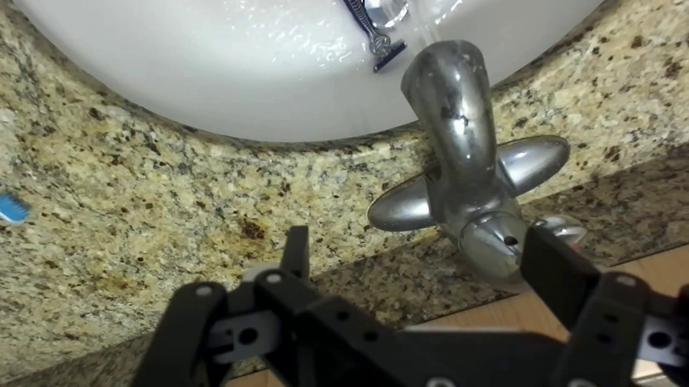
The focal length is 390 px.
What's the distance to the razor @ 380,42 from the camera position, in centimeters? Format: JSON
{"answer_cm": 38.3}
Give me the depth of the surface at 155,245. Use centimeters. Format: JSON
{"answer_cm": 33.8}
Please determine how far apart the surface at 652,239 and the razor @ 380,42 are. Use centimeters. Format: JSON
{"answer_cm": 27.4}
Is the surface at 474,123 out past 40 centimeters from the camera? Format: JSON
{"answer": false}
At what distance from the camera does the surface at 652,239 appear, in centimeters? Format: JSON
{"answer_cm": 27.1}
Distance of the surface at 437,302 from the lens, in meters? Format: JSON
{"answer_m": 0.305}
